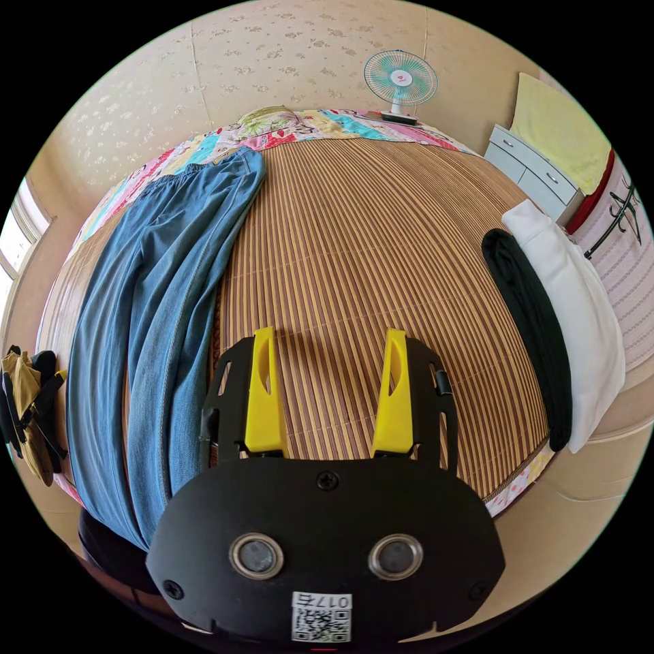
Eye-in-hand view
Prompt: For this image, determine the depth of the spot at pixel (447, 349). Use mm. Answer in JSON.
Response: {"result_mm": 157}

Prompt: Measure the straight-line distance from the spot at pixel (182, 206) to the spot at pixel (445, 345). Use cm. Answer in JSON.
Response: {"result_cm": 47.5}

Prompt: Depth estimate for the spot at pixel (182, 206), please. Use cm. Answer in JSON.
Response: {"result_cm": 25.4}

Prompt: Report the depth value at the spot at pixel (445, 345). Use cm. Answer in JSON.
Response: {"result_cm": 15.8}

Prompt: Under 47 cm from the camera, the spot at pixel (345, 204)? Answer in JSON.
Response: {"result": true}

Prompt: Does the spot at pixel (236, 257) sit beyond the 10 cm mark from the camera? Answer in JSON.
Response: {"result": true}

